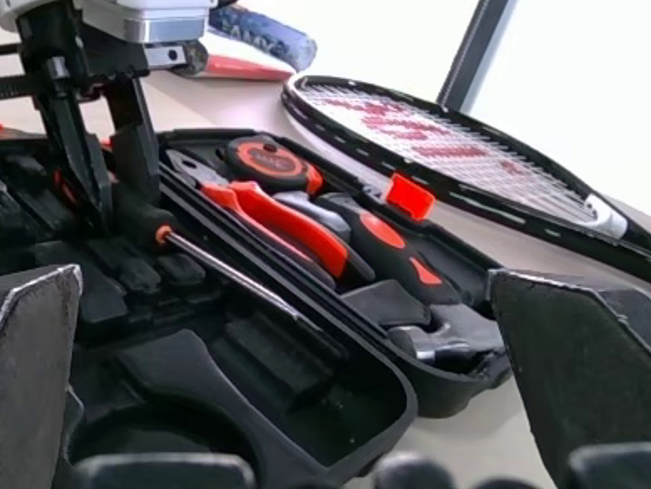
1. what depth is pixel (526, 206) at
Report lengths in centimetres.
Roughly 49.4 centimetres.
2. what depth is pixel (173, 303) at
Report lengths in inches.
Roughly 10.6 inches.
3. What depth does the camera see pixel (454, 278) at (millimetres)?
Roughly 362 millimetres.
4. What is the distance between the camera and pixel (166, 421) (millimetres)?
Roughly 218 millimetres.
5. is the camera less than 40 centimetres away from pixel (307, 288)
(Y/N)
Y.
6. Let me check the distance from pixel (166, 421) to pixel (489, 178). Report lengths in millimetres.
Roughly 395 millimetres.
